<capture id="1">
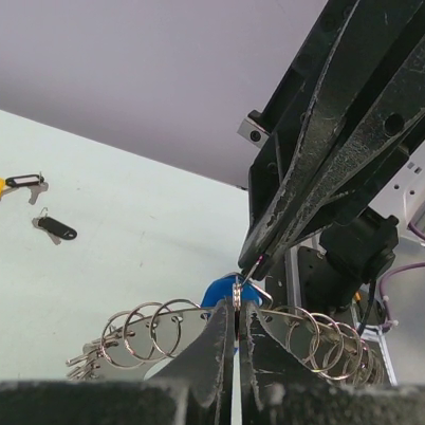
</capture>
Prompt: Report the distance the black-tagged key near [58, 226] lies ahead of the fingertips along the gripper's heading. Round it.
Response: Something like 27 cm.

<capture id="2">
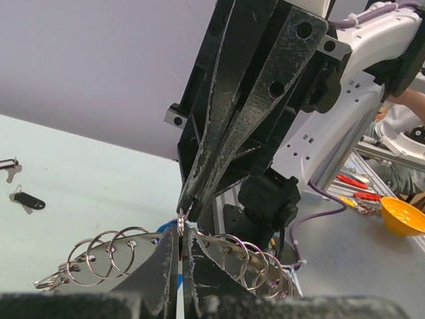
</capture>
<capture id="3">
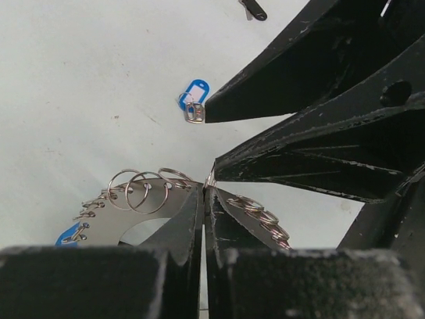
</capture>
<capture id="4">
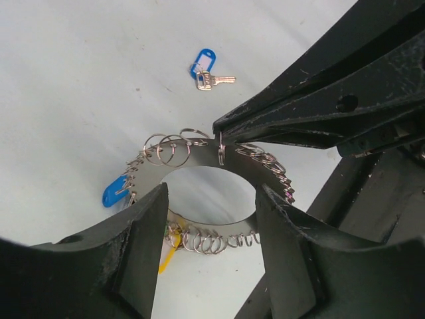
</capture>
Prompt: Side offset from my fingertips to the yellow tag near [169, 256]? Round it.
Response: 4 cm to the left.

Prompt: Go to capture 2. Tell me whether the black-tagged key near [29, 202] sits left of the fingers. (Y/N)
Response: Y.

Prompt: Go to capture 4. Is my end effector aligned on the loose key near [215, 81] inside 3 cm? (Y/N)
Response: N.

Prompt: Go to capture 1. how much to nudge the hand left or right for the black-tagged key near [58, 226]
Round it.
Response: Just about 22 cm to the left.

